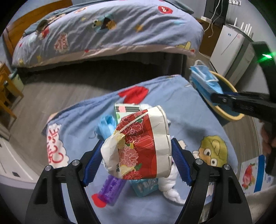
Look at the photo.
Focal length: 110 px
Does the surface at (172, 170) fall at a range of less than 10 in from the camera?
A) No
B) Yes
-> B
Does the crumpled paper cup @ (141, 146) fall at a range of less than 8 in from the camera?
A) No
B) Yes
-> B
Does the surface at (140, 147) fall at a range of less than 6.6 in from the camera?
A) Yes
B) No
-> A
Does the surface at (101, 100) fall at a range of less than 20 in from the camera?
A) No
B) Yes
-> B
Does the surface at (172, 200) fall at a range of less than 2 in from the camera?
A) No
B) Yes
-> A
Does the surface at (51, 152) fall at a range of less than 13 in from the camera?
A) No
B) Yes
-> B
